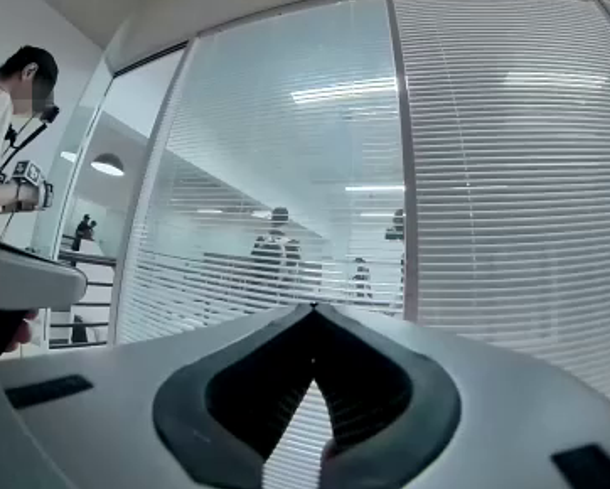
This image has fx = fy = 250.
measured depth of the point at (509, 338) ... 0.452 m
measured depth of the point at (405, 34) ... 0.518 m
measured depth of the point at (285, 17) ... 0.645 m
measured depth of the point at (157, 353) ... 0.073 m
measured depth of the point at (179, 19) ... 0.763 m
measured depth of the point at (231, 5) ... 0.693 m
